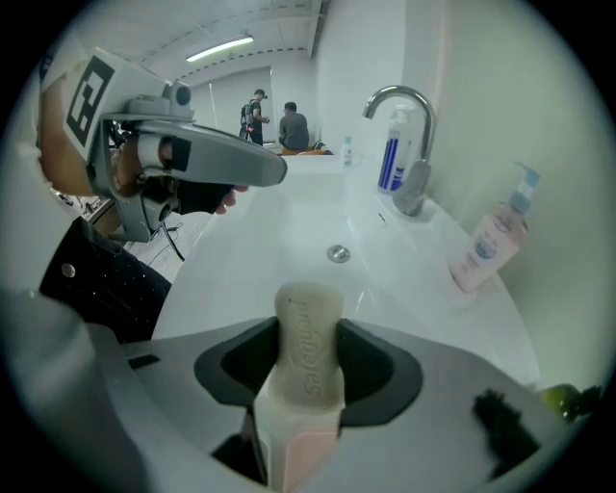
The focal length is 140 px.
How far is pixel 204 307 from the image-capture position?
0.171 metres

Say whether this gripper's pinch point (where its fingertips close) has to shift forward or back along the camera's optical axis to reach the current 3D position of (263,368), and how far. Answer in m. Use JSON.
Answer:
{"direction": "back", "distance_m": 0.026}

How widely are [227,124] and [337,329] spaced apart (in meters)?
3.789

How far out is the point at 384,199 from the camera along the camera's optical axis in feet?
1.137

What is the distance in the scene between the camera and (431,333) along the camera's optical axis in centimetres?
16.0

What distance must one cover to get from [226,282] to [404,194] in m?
0.355

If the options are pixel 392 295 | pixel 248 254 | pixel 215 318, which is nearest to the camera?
pixel 215 318

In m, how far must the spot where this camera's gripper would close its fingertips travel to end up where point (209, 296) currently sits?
0.164

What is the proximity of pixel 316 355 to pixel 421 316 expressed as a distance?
0.207 meters

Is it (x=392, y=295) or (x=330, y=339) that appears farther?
(x=392, y=295)

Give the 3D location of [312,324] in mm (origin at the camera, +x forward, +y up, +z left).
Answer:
(97, -55, -2)

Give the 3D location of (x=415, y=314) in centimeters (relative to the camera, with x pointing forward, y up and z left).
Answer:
(20.2, -11.4, -18.0)

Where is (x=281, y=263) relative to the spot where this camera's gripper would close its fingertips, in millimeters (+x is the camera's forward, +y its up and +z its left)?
(279, 10, 69)

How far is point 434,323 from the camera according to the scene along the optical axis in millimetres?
163

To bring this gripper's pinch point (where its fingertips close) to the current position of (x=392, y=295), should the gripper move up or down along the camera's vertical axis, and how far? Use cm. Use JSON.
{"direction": "down", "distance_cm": 4.5}

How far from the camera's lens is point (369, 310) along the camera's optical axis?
28.5cm

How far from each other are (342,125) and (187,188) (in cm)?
123.9

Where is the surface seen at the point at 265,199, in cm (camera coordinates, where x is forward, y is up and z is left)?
(44.3, 15.4, 14.4)

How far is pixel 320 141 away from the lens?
2.002 metres

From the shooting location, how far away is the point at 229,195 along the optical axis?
0.125 m

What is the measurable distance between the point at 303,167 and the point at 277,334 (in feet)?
2.002

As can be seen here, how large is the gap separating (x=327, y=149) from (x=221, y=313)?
72.92 inches

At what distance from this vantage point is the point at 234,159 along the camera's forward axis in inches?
2.95

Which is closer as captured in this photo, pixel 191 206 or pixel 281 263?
pixel 191 206

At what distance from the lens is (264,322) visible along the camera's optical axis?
9.6 centimetres

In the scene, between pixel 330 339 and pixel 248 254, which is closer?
pixel 330 339

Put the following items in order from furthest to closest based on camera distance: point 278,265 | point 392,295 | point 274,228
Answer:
point 274,228, point 278,265, point 392,295
